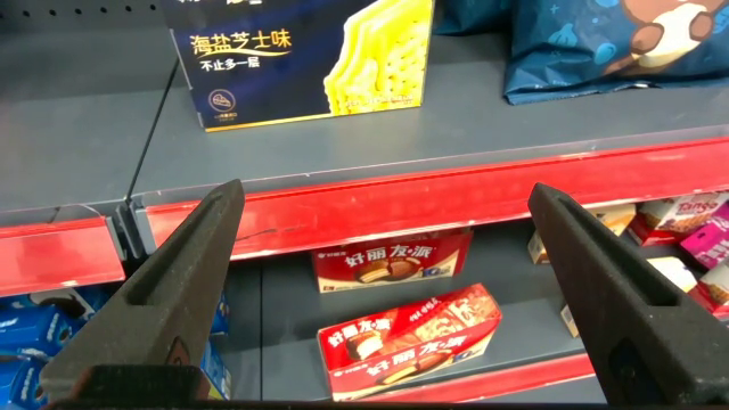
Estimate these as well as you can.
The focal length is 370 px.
<question>Pixel (13,275) is how far from pixel (586,60), in mm?</question>
<answer>Approx. 456 mm.</answer>
<question>I need the actual distance from pixel (643,313) to pixel (605,354), not the on-screen one. Report lengths in mm.</question>
<answer>Approx. 17 mm.</answer>
<question>Let me know the depth of pixel (13,275). Report lengths in mm.</question>
<answer>Approx. 235 mm.</answer>
